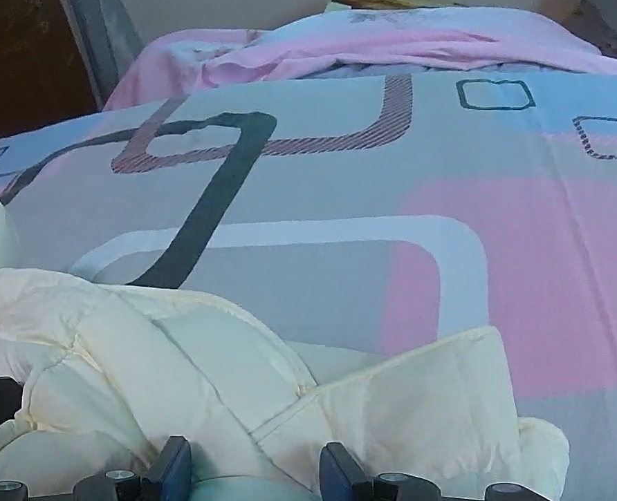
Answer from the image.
- 3D dist the cream quilted jacket seen at x=149, y=352 to the point at x=277, y=318 (millimetres): 109
- farther of the cream quilted jacket seen at x=149, y=352 and the bed seen at x=536, y=242: bed
- distance camera to the point at x=36, y=316 (millimetres): 152
- depth excess of the point at x=211, y=6 over the point at x=602, y=207 (millimetres): 1293
- the point at x=137, y=372 range from camera (millimetres): 136
- camera depth of the point at x=537, y=413 (millimetres): 180
- distance from camera to the point at x=277, y=318 (millimetres): 244
- the point at x=103, y=33 camera range (millimetres): 1496
